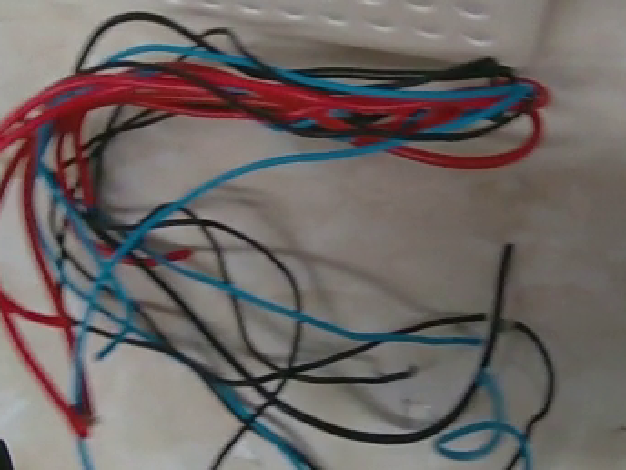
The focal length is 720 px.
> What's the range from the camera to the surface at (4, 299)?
23.4 cm.
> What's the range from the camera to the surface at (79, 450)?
22.1 cm.
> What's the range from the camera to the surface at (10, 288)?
24.7 cm.
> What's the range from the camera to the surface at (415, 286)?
20.6 cm.
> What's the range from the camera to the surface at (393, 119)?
18.2 cm.
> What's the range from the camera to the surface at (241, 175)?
23.3 cm.
